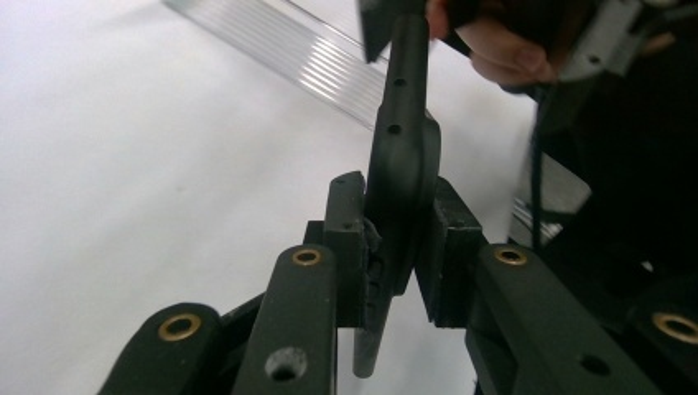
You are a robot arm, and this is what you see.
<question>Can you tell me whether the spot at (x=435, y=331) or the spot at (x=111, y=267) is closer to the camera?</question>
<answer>spot at (x=111, y=267)</answer>
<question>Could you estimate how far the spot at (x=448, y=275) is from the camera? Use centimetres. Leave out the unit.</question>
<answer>8.0</answer>
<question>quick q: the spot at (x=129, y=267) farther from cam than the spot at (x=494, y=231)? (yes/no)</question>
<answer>no</answer>
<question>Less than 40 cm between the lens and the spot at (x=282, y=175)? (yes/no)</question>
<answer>yes</answer>
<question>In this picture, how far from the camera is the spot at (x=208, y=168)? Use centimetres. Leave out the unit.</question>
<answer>26.8</answer>
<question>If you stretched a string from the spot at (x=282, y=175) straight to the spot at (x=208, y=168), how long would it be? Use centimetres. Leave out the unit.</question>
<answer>5.6</answer>
